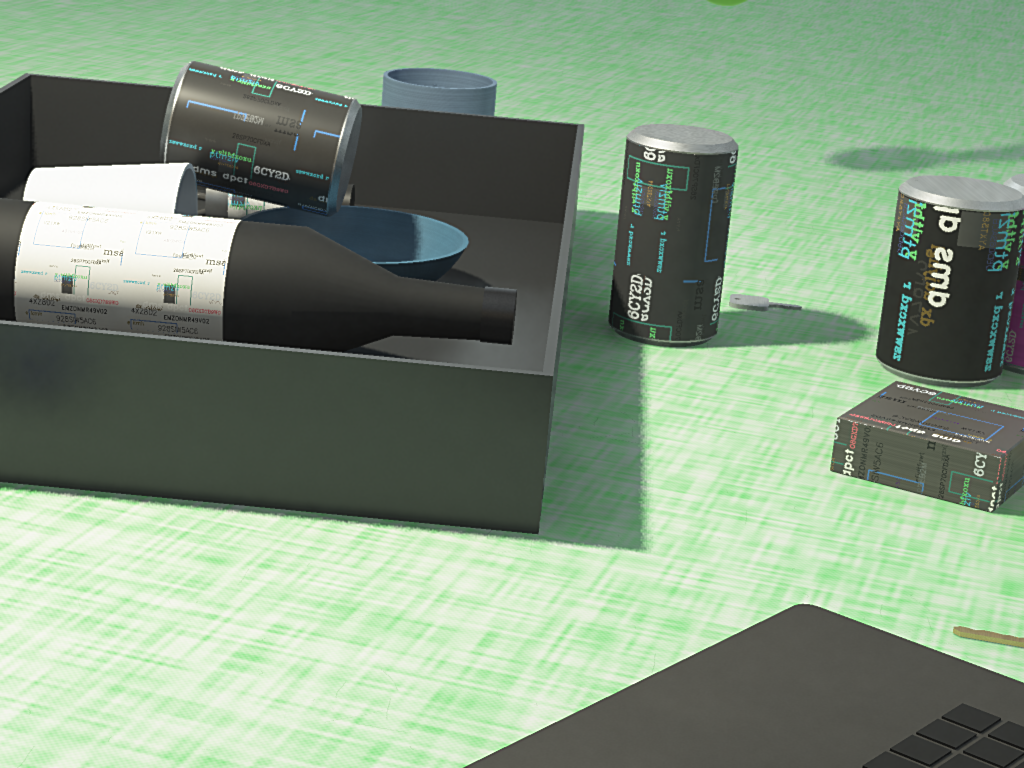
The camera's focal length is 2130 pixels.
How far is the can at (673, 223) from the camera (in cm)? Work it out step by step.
Physical size ~ 13.1 cm
Edge pixels: (660, 345), (684, 125)
Size in the image = sqrt((684 - 660)**2 + (345 - 125)**2) = 221 px
Distance from the camera = focal length * physical size / size in the image = 2130 * 13.1 / 221 = 126.3 cm
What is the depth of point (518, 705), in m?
0.794
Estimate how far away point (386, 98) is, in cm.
157.2
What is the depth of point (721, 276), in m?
1.264
